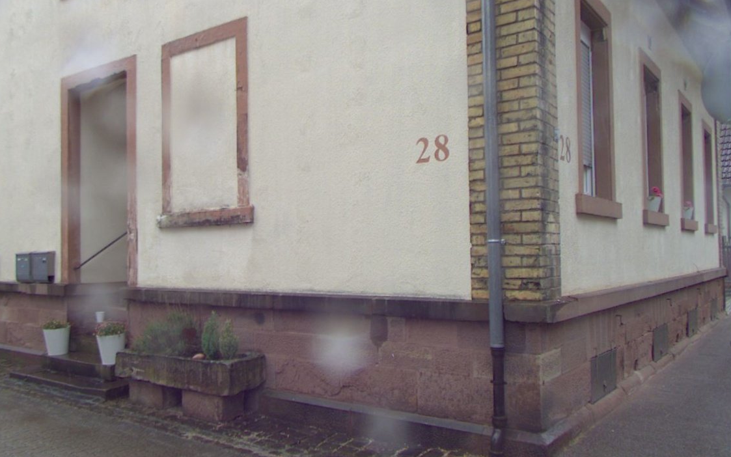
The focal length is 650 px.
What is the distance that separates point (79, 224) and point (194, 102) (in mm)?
2754

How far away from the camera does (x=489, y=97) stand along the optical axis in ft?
16.5

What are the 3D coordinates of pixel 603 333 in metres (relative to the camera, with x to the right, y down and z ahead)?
(2.10, 0.92, 6.26)

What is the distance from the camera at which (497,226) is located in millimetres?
4964

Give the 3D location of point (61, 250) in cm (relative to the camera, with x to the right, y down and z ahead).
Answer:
(-412, 28, 827)

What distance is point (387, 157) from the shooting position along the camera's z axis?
5.69 m

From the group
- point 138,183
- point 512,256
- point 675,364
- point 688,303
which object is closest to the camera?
point 512,256

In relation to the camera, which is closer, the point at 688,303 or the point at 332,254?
the point at 332,254

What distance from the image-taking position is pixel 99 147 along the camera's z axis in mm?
8735

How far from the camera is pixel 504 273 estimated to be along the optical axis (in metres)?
5.03

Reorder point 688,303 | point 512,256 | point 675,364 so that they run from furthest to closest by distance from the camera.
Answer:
point 688,303
point 675,364
point 512,256

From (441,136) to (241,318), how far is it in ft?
8.79

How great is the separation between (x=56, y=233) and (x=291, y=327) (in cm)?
424

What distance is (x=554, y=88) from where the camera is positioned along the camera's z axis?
524 centimetres

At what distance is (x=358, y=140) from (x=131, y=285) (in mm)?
3395

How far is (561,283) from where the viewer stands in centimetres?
523

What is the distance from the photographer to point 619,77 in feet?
23.7

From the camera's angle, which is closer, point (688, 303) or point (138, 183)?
point (138, 183)

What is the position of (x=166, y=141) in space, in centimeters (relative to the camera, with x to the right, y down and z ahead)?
(-227, -96, 718)

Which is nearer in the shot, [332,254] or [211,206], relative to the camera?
[332,254]

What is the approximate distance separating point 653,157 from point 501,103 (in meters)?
5.13

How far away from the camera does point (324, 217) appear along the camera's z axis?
19.8ft

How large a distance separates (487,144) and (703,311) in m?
8.11
